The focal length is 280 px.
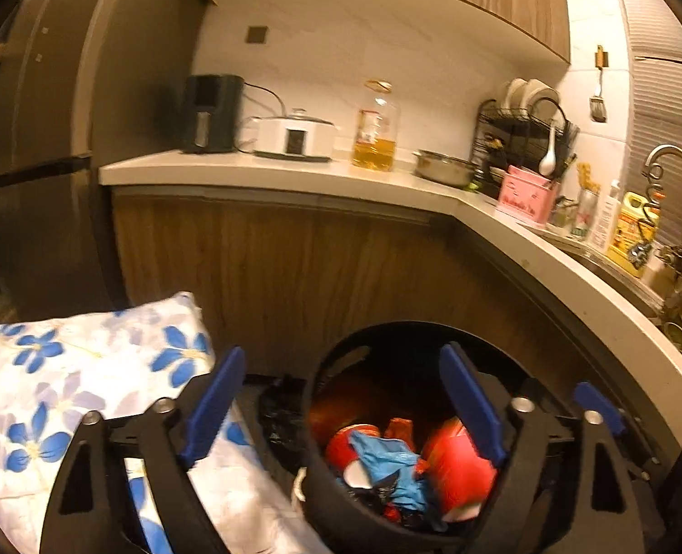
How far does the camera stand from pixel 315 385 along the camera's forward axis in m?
0.21

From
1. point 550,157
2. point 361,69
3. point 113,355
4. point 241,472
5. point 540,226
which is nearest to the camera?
point 241,472

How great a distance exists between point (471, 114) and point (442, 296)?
92.5 centimetres

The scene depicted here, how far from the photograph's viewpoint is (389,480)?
0.757ft

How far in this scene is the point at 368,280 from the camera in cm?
77.0

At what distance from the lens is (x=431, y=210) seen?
26.25 inches

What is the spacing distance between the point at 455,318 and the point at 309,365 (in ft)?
1.65

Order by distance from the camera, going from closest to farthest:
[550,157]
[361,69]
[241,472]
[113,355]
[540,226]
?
[241,472] → [113,355] → [540,226] → [550,157] → [361,69]

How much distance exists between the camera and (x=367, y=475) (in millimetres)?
255

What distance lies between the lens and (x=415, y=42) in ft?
2.88

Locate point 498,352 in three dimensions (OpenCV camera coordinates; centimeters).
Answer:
(16.8, 8.1, 26.0)

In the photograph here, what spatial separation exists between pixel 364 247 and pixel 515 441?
2.225 ft

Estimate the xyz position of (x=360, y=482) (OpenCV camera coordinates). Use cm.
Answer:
(2.2, 22.9, 25.2)

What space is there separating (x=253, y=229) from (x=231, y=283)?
173 mm

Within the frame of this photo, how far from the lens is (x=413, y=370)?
1.024ft

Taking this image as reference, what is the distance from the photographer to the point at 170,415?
0.07 meters

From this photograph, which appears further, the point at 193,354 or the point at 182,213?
the point at 182,213

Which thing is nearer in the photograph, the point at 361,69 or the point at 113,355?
the point at 113,355

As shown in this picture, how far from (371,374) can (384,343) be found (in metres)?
0.04

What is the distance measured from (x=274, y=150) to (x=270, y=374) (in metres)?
0.75

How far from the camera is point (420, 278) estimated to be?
0.78 meters

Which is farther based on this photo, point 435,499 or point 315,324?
point 315,324

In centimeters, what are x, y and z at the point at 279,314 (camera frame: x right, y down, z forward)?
(-17.8, 10.7, 79.7)
